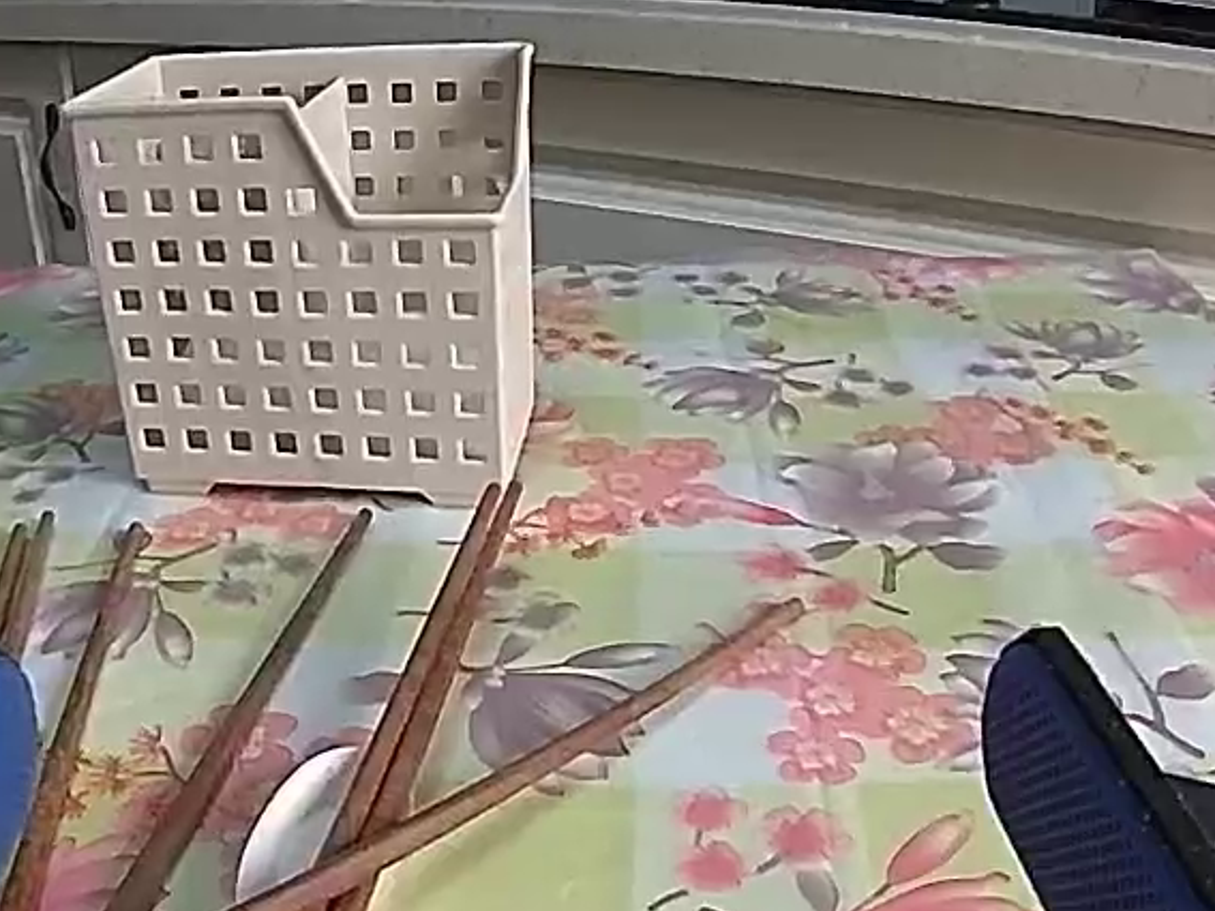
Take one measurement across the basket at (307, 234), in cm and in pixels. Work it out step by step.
Actual size ≈ 16.1 cm
Edges: (296, 52), (302, 485)
Apparent size = sqrt((302 - 296)^2 + (485 - 52)^2) = 433 px
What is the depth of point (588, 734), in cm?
33.1
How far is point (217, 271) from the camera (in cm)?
43.9
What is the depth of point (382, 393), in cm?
45.1
